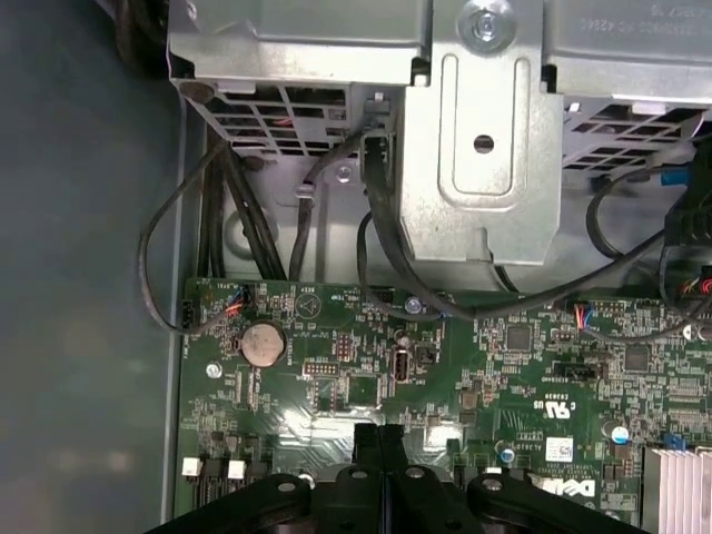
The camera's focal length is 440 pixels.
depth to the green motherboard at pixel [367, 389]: 21.2 cm.
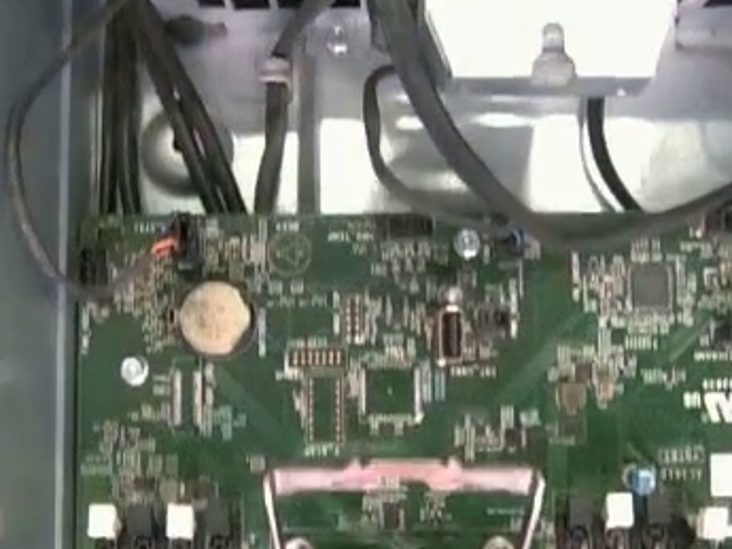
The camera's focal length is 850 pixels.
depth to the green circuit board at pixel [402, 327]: 23.8 cm.
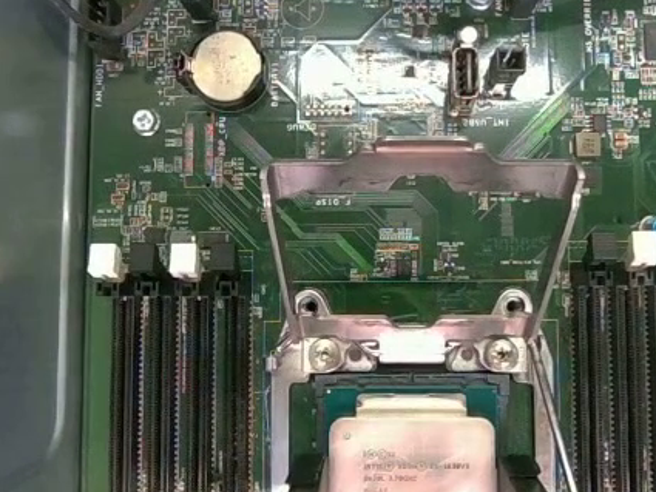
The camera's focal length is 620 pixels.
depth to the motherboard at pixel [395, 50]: 17.2 cm.
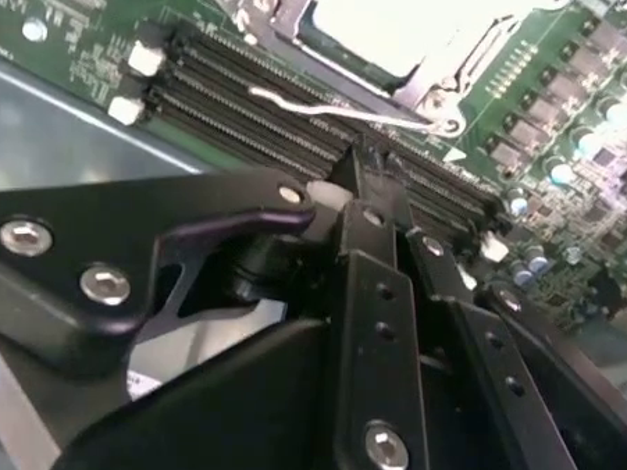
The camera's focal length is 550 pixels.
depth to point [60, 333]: 6.6 cm.
